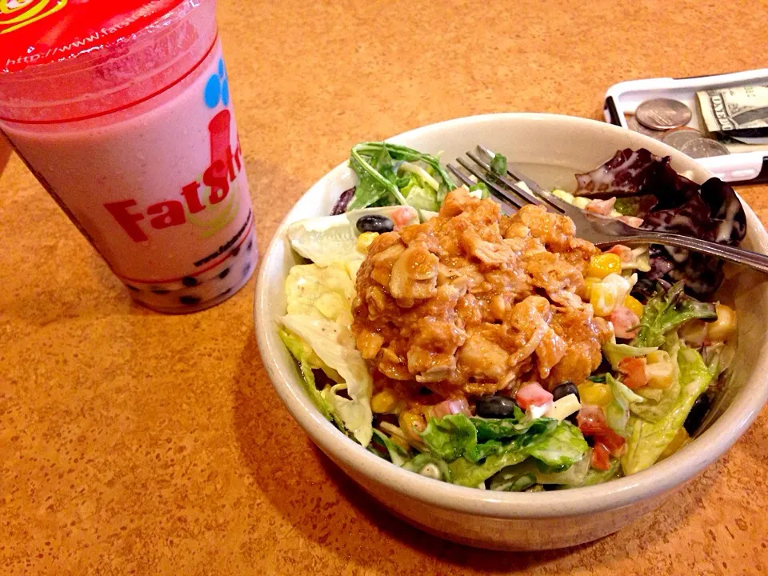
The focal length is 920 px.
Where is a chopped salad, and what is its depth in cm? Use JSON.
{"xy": [512, 322], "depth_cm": 29.0}
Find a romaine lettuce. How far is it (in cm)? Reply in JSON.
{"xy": [498, 452], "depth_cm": 28.3}
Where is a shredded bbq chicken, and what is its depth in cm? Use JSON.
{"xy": [479, 302], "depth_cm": 29.5}
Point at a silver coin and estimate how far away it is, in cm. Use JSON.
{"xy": [662, 114], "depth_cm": 44.6}
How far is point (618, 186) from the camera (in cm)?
35.2
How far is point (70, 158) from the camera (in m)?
0.311
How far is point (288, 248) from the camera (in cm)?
33.3
